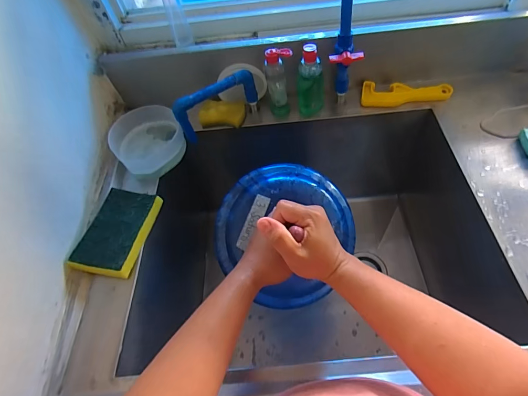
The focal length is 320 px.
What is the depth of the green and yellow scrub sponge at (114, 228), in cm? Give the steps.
Opposite edges: (134, 192), (95, 274)
Physical size ~ 15.9 cm
Size in pixels = sqrt((134 - 95)**2 + (274 - 192)**2) = 91 px
Depth = focal length * physical size / size in pixels = 320 * 15.9 / 91 = 55.9 cm
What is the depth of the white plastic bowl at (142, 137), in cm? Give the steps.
Opposite edges: (107, 140), (186, 140)
Physical size ~ 16.8 cm
Size in pixels = 186 - 107 = 79 px
Depth = focal length * physical size / size in pixels = 320 * 16.8 / 79 = 68.1 cm
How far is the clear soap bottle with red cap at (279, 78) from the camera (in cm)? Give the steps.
Opposite edges: (278, 48), (278, 118)
Physical size ~ 15.3 cm
Size in pixels = 118 - 48 = 70 px
Depth = focal length * physical size / size in pixels = 320 * 15.3 / 70 = 69.9 cm
